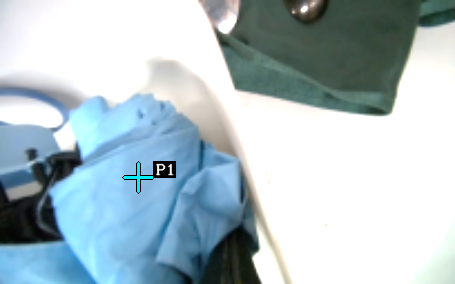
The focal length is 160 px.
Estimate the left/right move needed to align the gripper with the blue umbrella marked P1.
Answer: 3.6 cm to the left
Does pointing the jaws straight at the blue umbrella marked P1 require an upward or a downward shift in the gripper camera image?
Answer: up
